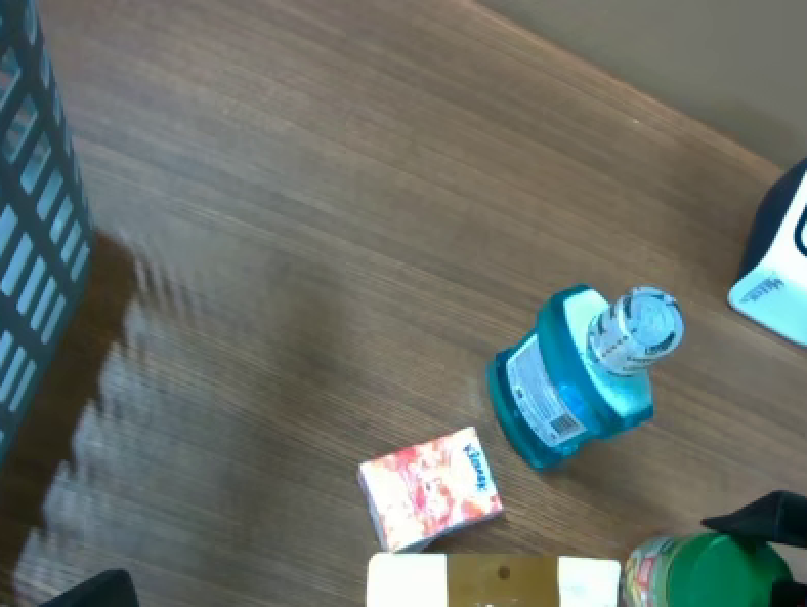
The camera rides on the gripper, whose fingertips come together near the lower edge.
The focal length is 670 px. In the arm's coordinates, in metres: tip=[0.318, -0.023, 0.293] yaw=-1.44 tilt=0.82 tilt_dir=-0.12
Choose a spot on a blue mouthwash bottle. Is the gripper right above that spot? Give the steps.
Blue mouthwash bottle: pixel (570, 380)
Where the gripper would land: (333, 597)
Offset right in the image ≈ 0.096 m
Offset up in the image ≈ 0.101 m
Image right, in the arm's axes = (cos(yaw), sin(yaw)) = (cos(-1.44), sin(-1.44)) = (0.130, -0.991)
Image up, in the arm's axes = (-sin(yaw), cos(yaw)) = (0.991, 0.130)
Move = offset right · image right + offset up · image up = 0.096 · (0.130, -0.991) + 0.101 · (0.991, 0.130) = (0.113, -0.082) m
New position = tip + move = (0.318, -0.023) + (0.113, -0.082) = (0.431, -0.105) m
Distance to move = √(0.113² + (-0.082)²) = 0.140 m
Lined up (within 0.02 m)? 0.140 ≥ 0.02, so no
